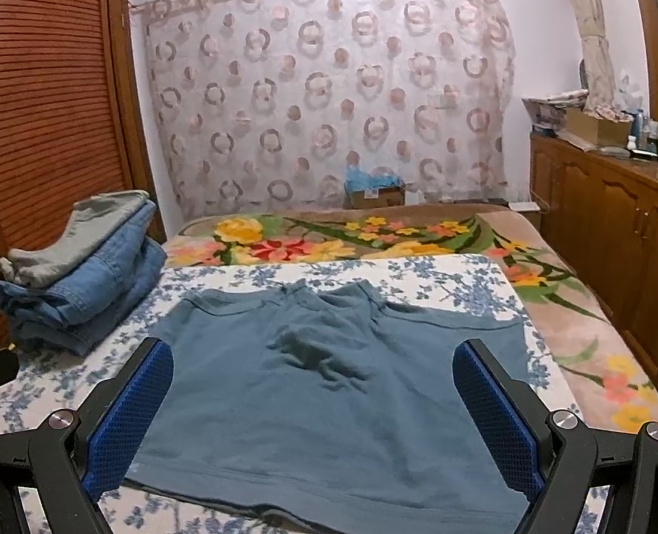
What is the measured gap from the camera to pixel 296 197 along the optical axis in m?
2.240

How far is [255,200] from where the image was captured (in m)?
2.288

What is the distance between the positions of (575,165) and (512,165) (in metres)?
0.528

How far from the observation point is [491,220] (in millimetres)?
1295

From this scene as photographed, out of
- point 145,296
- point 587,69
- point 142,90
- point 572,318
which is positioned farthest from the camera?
point 142,90

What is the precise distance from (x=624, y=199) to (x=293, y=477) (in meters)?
1.544

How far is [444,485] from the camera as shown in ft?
0.567

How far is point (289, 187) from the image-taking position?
2.223 metres

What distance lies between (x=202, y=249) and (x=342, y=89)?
4.364 ft

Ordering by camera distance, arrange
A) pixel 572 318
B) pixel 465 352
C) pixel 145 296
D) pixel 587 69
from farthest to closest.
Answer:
pixel 587 69 → pixel 572 318 → pixel 145 296 → pixel 465 352

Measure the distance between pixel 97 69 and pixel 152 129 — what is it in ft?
3.745

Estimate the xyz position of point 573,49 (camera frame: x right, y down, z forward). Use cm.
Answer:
(149.5, -127.4, 163.1)

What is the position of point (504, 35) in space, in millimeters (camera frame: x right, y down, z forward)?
(1031, -1304, 1692)

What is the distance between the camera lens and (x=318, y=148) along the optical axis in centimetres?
211.6

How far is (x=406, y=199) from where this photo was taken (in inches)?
83.31

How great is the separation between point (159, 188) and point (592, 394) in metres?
2.521

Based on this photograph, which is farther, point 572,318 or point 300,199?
point 300,199

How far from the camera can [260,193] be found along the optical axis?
7.427ft

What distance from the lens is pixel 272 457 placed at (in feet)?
0.662

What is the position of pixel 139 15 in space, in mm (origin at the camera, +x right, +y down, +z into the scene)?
(-1265, -1686, 1887)

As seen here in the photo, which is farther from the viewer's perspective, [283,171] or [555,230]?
[283,171]

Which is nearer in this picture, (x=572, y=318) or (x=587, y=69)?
(x=572, y=318)

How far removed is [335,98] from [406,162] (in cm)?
54.6
